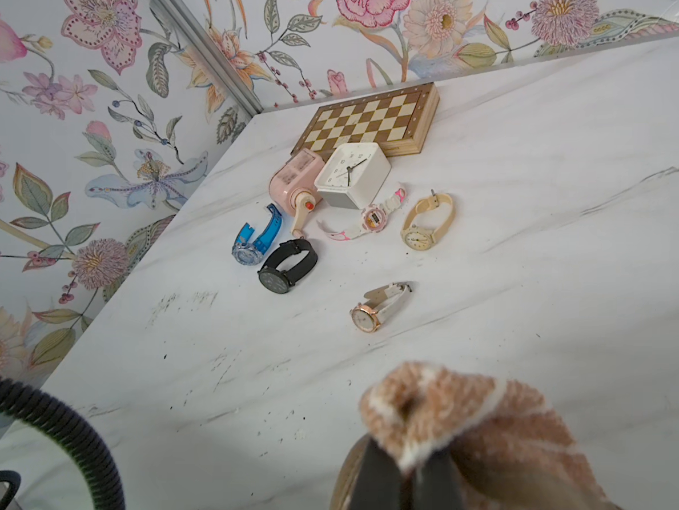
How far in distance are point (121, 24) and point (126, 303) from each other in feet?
1.663

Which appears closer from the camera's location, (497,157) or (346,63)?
(497,157)

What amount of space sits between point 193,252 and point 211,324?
18.2cm

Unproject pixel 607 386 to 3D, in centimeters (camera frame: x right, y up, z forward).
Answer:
(19.8, -9.0, 26.4)

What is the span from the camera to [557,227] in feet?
1.142

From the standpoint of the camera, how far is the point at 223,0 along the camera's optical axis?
77.6cm

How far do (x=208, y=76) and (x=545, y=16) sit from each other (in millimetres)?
745

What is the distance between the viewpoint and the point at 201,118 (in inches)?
36.50

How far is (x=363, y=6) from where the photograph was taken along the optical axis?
2.065 feet

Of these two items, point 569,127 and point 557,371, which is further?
point 569,127

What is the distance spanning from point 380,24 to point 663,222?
1.777 feet

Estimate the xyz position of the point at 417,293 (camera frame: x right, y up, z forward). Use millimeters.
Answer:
(85, -36, 402)

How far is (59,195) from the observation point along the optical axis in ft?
2.513

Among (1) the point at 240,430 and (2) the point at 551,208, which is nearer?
(2) the point at 551,208

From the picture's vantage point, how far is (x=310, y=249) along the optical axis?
1.726 ft

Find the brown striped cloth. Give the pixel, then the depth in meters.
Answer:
(489, 437), 0.083 meters

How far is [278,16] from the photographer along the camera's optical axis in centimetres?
73.9

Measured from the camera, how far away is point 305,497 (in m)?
0.359
